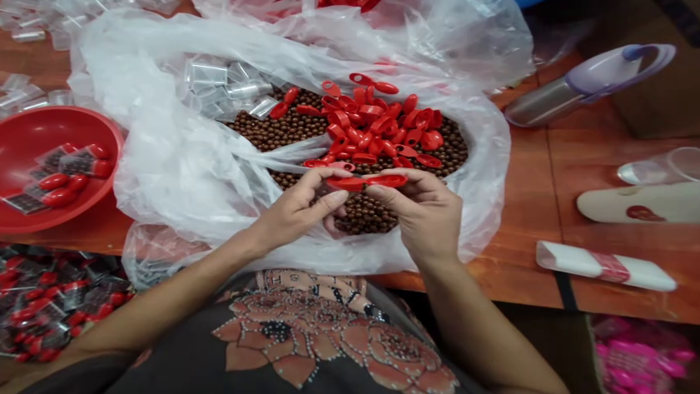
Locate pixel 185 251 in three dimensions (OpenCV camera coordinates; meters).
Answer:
(-0.235, 0.104, 0.342)

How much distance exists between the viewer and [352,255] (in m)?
0.358

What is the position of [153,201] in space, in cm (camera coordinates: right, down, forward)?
(-22.7, 0.8, 26.3)

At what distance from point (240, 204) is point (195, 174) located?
0.084m

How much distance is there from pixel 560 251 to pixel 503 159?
0.198 m

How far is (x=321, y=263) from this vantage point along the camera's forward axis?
34.0 centimetres

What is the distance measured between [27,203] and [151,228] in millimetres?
206

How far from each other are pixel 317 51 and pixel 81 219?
53.5 centimetres

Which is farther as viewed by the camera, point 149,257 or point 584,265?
point 584,265

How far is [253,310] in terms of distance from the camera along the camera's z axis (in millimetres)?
220

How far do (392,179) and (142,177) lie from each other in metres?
0.280

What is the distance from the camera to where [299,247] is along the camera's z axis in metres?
0.350

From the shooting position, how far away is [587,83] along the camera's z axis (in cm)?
41.1

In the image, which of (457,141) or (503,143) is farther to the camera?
(457,141)

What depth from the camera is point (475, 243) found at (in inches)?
16.85

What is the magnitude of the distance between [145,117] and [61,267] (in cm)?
59.0

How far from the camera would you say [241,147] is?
355 mm

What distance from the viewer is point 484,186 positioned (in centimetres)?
41.8

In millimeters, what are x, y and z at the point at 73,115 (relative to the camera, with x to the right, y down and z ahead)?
(-420, -161, 302)

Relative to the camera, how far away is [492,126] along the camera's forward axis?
0.401 m
